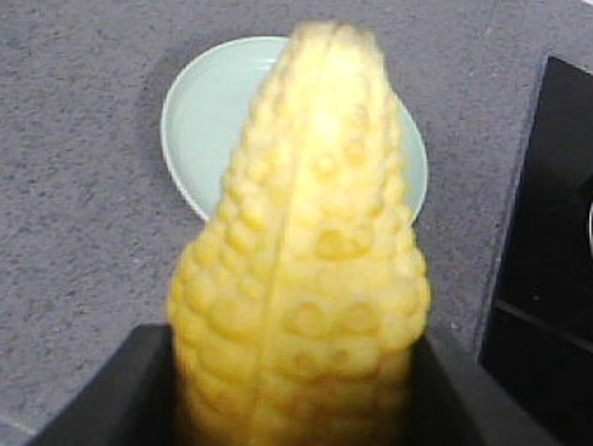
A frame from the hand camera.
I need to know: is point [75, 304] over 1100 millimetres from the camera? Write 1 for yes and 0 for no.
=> 0
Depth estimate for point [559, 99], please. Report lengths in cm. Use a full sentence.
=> The distance between the lens and point [559, 99] is 72.6 centimetres.
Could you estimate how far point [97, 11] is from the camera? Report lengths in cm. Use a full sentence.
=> In this image, the depth of point [97, 11] is roughly 64.0 centimetres.
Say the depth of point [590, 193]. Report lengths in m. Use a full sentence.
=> The distance from the camera to point [590, 193] is 0.675 metres.
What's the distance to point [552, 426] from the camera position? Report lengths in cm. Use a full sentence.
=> Point [552, 426] appears at a camera distance of 55.7 centimetres.
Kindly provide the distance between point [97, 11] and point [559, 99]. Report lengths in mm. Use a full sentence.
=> The direct distance between point [97, 11] and point [559, 99] works out to 386 millimetres.
